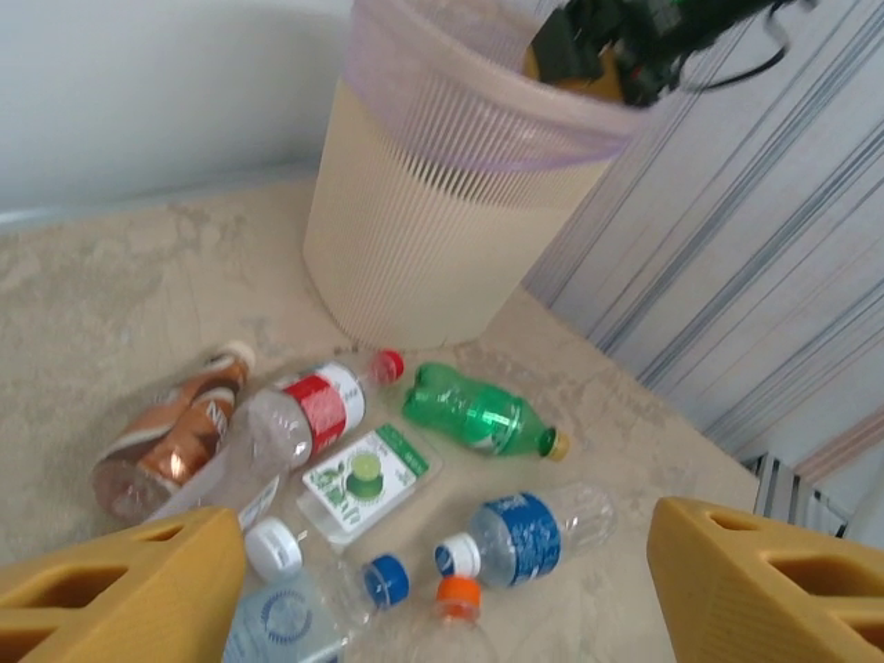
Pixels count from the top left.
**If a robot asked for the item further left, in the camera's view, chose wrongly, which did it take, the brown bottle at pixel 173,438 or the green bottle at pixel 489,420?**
The green bottle.

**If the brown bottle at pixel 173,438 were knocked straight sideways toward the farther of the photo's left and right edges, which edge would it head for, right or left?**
Right.

